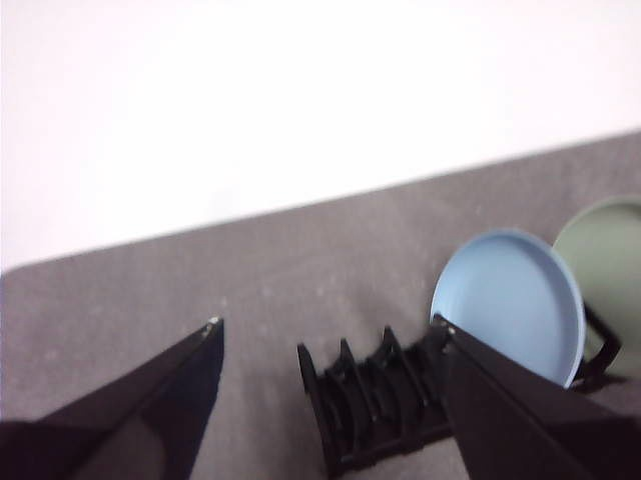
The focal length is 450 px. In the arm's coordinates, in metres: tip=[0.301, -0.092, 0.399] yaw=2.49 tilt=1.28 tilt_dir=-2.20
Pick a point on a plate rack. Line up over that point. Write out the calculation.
Plate rack: pixel (371, 405)
Where the gripper would land: below the image
Error right in the image ≈ 0.022 m
Error up in the image ≈ 0.174 m
Image right, in the arm's axes = (cos(yaw), sin(yaw)) = (cos(2.49), sin(2.49)) = (-0.795, 0.606)
Image up, in the arm's axes = (-sin(yaw), cos(yaw)) = (-0.606, -0.795)
Move = error right × image right + error up × image up = 0.022 × (-0.795, 0.606) + 0.174 × (-0.606, -0.795) = (-0.123, -0.125) m
Target = tip + move = (0.301, -0.092) + (-0.123, -0.125) = (0.178, -0.217) m
Distance to move = √((-0.123)² + (-0.125)²) = 0.175 m
Already lined up (within 0.02 m)? 0.175 ≥ 0.02, so no
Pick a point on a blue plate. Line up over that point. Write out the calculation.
Blue plate: pixel (509, 300)
Where the gripper would land: below the image
Error right in the image ≈ 0.181 m
Error up in the image ≈ 0.270 m
Image right, in the arm's axes = (cos(yaw), sin(yaw)) = (cos(2.49), sin(2.49)) = (-0.795, 0.606)
Image up, in the arm's axes = (-sin(yaw), cos(yaw)) = (-0.606, -0.795)
Move = error right × image right + error up × image up = 0.181 × (-0.795, 0.606) + 0.270 × (-0.606, -0.795) = (-0.308, -0.105) m
Target = tip + move = (0.301, -0.092) + (-0.308, -0.105) = (-0.007, -0.197) m
Distance to move = √((-0.308)² + (-0.105)²) = 0.325 m
Already lined up (within 0.02 m)? 0.325 ≥ 0.02, so no
